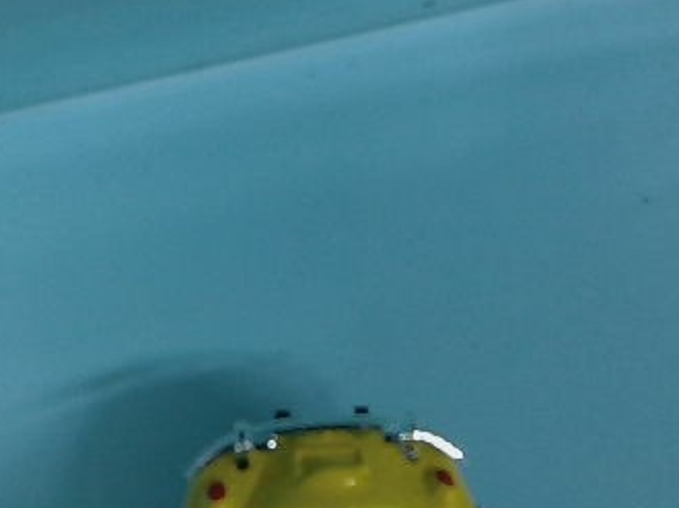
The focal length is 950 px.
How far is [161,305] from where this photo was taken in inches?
6.97

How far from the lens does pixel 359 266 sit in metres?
0.177

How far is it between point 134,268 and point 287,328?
31 millimetres

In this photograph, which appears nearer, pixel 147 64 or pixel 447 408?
pixel 147 64

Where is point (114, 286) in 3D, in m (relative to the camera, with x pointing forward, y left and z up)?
(0.176, 0.042, -0.006)

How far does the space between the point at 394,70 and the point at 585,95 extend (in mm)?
34

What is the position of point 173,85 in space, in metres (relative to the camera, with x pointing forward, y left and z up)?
(0.170, 0.030, 0.031)

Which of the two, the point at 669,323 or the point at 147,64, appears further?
the point at 669,323

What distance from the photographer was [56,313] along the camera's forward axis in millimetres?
176

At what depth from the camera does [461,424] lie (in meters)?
0.184

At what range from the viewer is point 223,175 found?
173 mm

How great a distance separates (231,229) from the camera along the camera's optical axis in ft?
0.574

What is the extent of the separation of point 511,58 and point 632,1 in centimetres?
2.3

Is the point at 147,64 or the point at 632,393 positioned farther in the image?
the point at 632,393

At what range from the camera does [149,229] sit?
17.4cm

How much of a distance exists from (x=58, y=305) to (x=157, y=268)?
20 millimetres

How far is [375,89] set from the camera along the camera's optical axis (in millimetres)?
172

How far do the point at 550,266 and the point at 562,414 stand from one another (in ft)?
0.094

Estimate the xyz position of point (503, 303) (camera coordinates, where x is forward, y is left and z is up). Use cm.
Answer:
(18.0, -3.0, -0.9)

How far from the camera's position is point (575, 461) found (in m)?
0.186

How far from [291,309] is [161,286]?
25 mm
